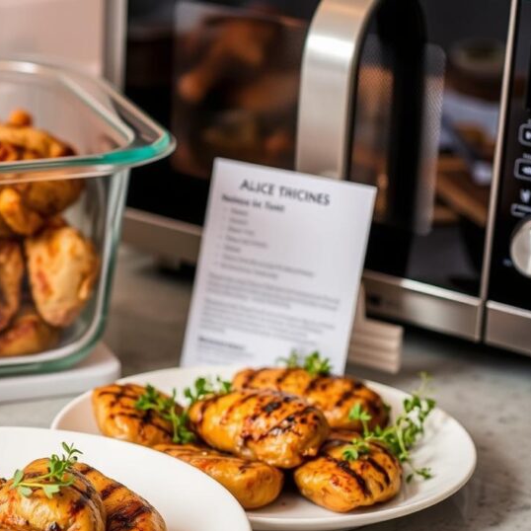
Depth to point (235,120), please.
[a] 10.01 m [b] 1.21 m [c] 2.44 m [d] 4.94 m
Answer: b
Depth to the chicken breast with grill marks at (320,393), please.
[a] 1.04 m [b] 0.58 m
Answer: a
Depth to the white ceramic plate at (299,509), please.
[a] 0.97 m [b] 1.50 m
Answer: a
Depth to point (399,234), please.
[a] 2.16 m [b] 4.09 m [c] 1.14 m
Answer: c
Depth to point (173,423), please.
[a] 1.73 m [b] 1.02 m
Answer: b
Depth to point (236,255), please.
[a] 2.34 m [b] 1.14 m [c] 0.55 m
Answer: b
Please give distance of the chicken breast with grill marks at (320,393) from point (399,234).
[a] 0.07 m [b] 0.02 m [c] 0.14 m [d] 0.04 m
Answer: c
